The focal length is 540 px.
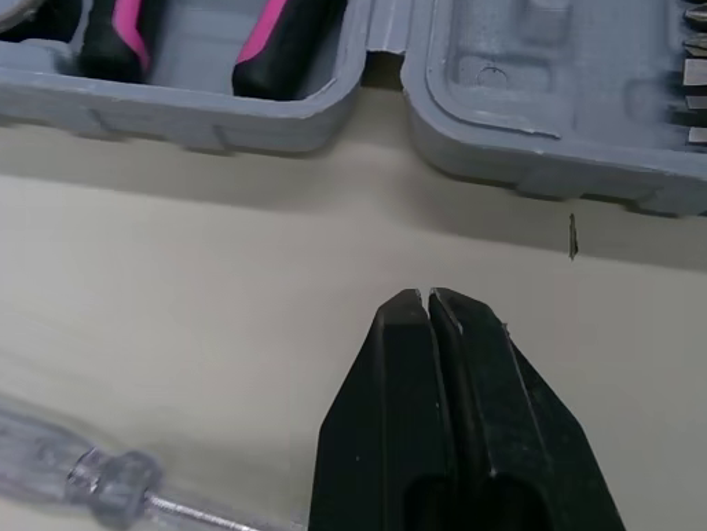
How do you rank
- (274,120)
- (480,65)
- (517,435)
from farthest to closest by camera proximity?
(480,65) > (274,120) > (517,435)

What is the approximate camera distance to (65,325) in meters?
0.114

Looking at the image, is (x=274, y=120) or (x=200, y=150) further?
(x=200, y=150)

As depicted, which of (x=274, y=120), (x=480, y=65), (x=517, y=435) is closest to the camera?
(x=517, y=435)

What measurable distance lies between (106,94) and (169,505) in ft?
0.252

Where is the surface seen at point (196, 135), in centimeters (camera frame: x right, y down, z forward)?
(-3.3, -2.7, 11.4)

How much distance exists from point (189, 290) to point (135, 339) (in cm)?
1.4

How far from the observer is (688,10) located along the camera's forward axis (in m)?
0.116

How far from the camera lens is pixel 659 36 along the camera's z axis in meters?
0.123

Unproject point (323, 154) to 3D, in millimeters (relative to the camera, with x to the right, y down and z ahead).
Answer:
(-7, -25, 123)

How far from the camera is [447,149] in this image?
4.09 inches

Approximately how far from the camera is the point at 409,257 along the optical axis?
0.380 feet

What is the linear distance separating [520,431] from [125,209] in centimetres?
9.6

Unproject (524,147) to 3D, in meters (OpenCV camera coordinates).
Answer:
(0.031, -0.021, 0.097)

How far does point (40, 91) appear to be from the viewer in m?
0.105

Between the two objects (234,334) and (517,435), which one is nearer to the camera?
(517,435)

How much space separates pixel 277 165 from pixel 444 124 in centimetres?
4.2

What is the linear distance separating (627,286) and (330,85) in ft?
0.245

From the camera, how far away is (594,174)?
0.330 feet

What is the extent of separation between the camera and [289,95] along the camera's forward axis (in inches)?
4.38

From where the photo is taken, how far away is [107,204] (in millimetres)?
121

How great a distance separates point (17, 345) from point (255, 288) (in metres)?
0.049

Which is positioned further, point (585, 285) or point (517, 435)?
point (585, 285)
